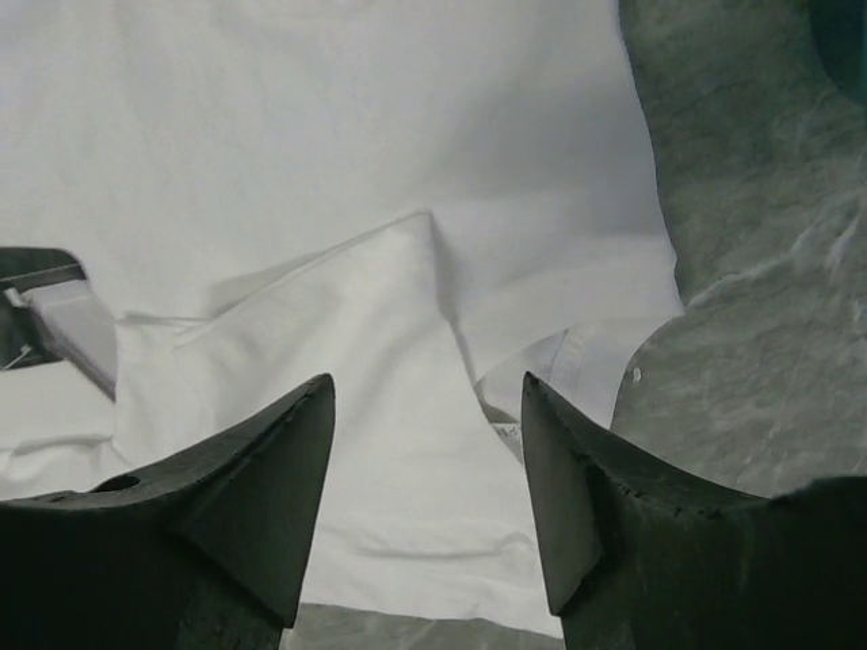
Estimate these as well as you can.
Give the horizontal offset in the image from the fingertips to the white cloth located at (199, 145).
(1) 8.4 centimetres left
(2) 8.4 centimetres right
(1)
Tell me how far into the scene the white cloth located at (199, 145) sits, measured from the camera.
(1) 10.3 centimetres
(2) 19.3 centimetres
(2)
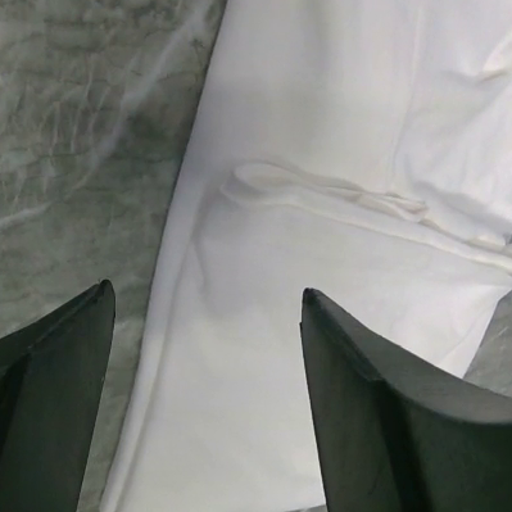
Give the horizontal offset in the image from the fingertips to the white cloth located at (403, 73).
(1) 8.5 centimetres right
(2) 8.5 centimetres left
(1)
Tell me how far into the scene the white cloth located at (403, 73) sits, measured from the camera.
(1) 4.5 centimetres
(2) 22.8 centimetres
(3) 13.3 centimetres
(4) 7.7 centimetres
(2)
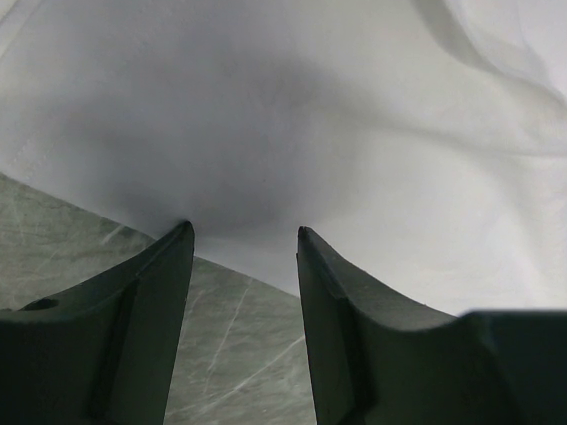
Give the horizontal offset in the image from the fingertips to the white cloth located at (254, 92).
0.4 centimetres right
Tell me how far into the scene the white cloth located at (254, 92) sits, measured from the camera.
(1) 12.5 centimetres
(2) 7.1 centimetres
(1)
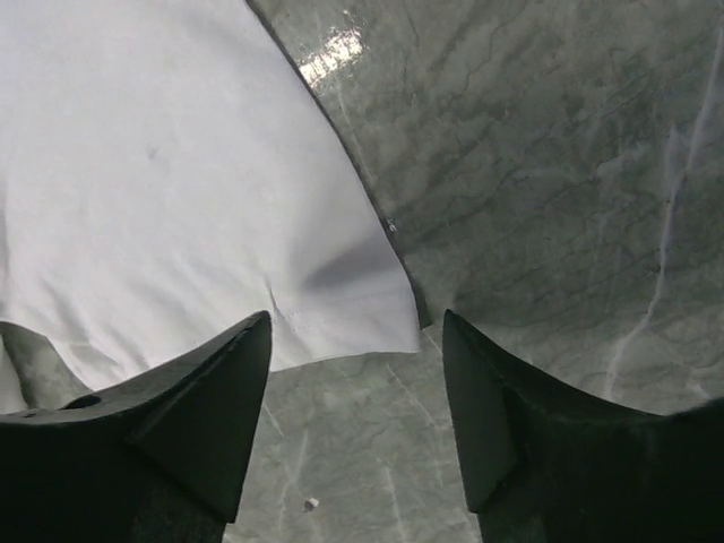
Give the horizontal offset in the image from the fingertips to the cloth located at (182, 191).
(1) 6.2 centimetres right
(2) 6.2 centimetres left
(2)
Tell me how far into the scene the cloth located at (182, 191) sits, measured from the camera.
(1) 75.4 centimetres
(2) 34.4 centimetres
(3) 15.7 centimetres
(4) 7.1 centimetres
(3)
